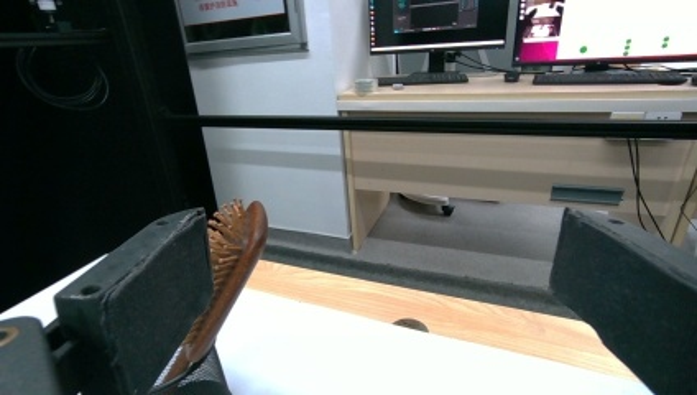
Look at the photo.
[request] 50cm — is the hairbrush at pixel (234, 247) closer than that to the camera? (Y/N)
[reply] Y
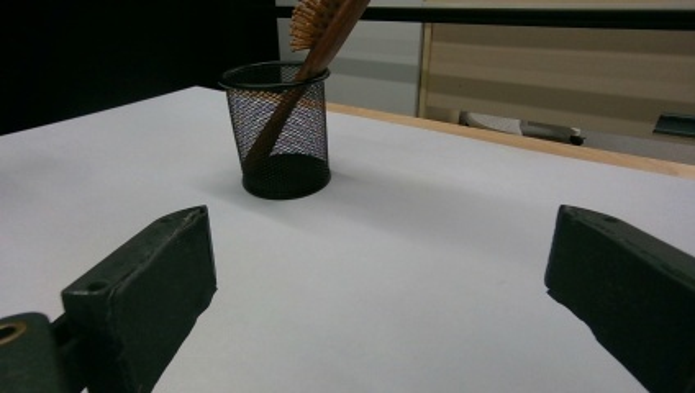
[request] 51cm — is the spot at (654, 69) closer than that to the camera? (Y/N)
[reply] N
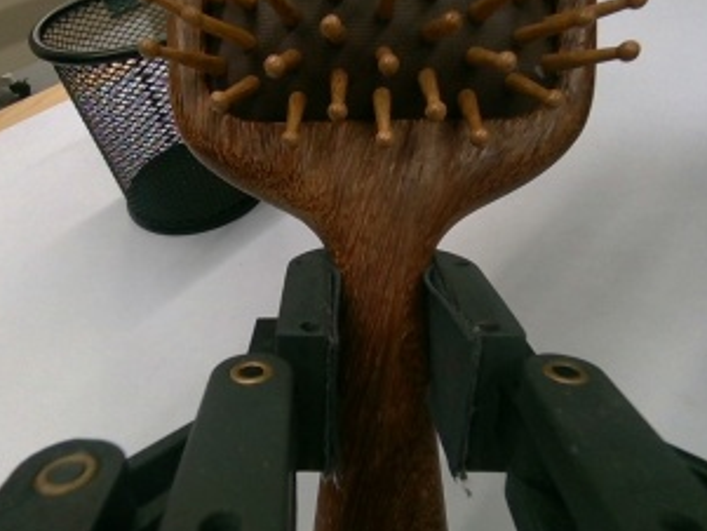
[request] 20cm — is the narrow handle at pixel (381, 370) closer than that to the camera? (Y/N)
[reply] Y
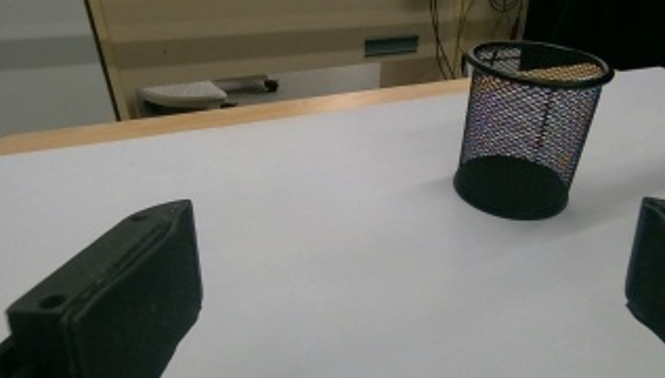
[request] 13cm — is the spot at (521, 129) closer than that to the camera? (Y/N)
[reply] N
